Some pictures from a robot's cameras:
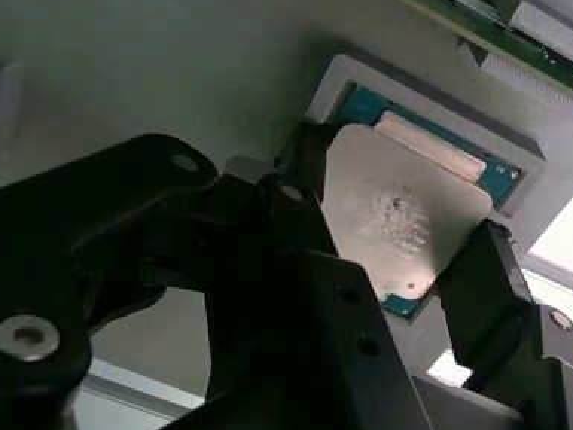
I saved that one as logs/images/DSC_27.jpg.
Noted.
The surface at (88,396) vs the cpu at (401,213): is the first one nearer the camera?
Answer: nope
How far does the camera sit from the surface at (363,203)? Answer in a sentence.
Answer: The estimated depth of the surface at (363,203) from the camera is 14.2 cm.
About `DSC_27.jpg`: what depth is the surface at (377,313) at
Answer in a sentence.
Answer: The depth of the surface at (377,313) is 8.5 cm.
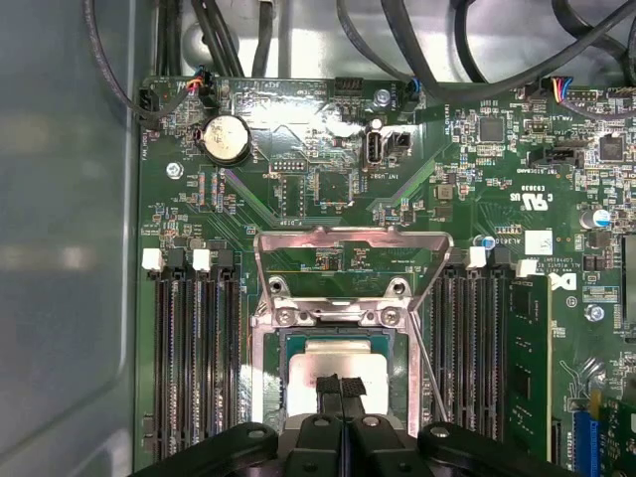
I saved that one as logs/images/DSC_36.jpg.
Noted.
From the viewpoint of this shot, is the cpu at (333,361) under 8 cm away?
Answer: nope
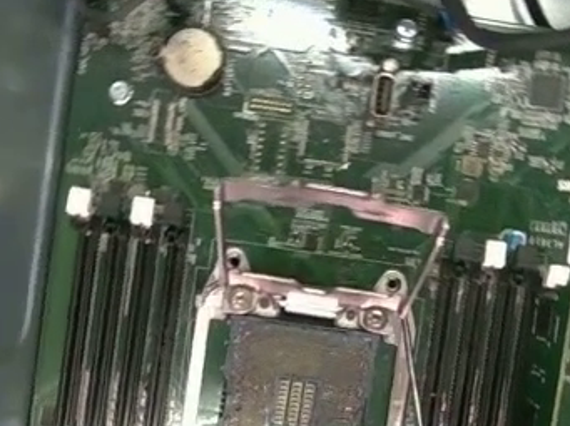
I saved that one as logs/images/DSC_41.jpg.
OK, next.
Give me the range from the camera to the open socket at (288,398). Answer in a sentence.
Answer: From the lens, the open socket at (288,398) is about 22.4 cm away.
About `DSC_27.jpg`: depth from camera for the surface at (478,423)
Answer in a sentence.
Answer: The range from the camera to the surface at (478,423) is 8.2 cm.
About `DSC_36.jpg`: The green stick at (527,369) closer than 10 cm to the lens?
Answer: nope
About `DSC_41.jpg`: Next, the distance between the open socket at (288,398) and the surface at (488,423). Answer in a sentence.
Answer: The estimated distance from the surface at (488,423) to the open socket at (288,398) is 7.1 cm.
